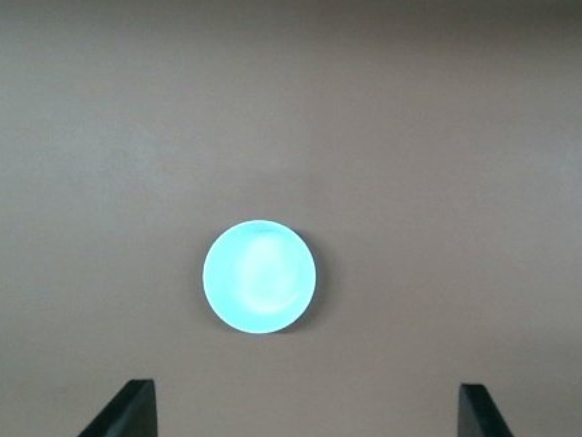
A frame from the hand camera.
the spot at pixel (175, 11) distance from lens: 62 cm
the spot at pixel (397, 83) distance from lens: 59 cm
the spot at pixel (159, 63) distance from lens: 62 cm
